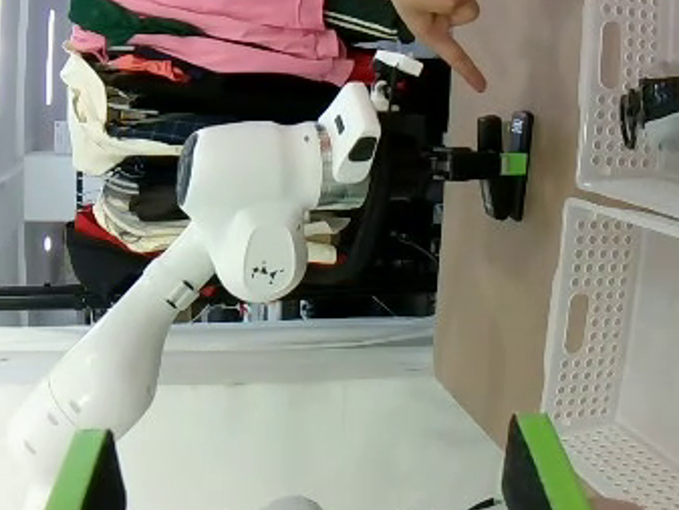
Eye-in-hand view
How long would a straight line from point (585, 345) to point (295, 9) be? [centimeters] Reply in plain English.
The Euclidean distance from point (585, 345) to point (295, 9) measures 134.4 centimeters.
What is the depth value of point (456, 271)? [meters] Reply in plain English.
In this image, the depth of point (456, 271) is roughly 0.963 meters.
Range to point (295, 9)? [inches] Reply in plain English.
Point (295, 9) sits 67.4 inches from the camera.
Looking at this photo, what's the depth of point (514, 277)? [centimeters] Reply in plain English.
Measured from the camera, point (514, 277) is 80.5 centimeters away.
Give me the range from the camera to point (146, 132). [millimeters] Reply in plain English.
The camera is separated from point (146, 132) by 1871 millimeters.
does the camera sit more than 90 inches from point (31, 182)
Yes
